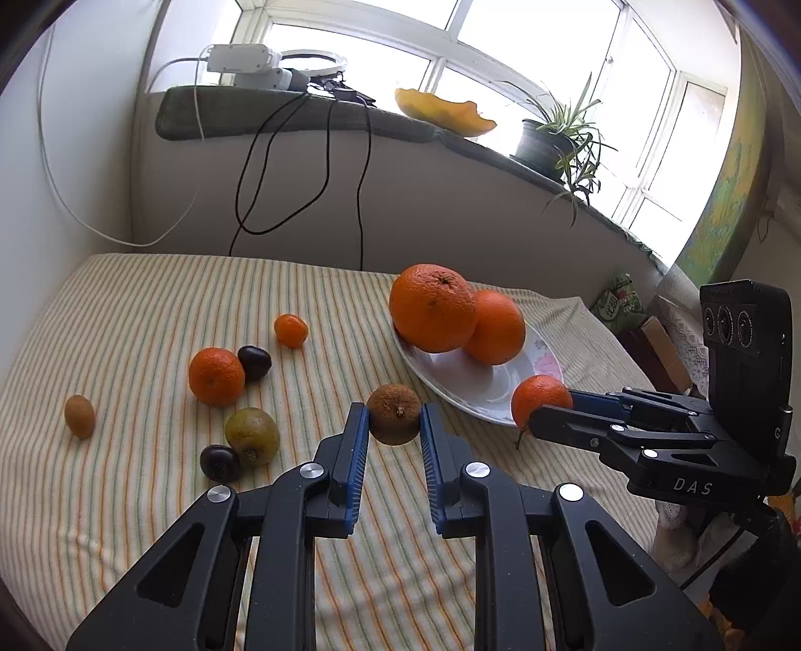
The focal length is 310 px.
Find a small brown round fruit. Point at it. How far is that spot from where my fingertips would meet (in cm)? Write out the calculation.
Where the fingertips would meet: at (393, 413), depth ≈ 13.1 cm
Small brown round fruit: at (393, 405), depth ≈ 12.0 cm
Forward = object depth - fingertip depth = 12.0 - 13.1 = -1.1 cm
Right of the fingertips ≈ 0.0 cm
Down from the fingertips ≈ -0.6 cm
Straight-line distance = √(forward² + right² + down²) = √((-1.1)² + 0.0² + (-0.6)²) = 1.3 cm
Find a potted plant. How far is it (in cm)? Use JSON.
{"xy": [563, 145], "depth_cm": 45.6}
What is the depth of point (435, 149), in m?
0.422
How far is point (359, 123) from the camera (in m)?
0.362
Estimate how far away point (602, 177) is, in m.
1.400
